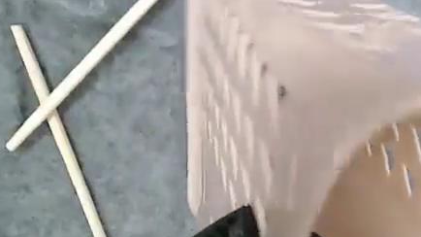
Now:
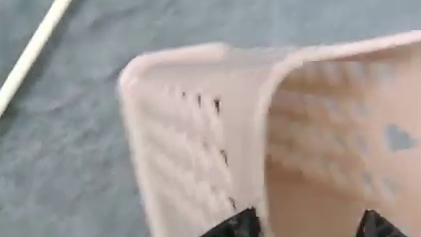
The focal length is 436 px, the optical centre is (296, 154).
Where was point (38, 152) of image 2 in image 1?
[145, 80]
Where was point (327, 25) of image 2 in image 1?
out of view
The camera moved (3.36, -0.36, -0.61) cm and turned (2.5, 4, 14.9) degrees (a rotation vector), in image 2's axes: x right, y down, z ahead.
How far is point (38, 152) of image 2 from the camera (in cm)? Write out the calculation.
Same point in image 1: (145, 80)
Lens distortion: small
Corrected for the turn = (145, 80) rotated by (-2.5, -4, -14.9) degrees = (99, 144)
Shift in x = 99 - 38 = 61 px
Pixels from centre = 99 - 296 = -197 px
Depth = (focal length * move right - pixels from centre * move ahead) / shift = (436 * 3.36 - (-197) * (-0.61)) / 61 = (1464.96 - 120.17) / 61 = 1344.79 / 61 = 22.0 cm
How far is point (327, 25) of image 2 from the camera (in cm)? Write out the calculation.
Same point in image 1: out of view, so can't triangulate
Depth: about 29.5 cm
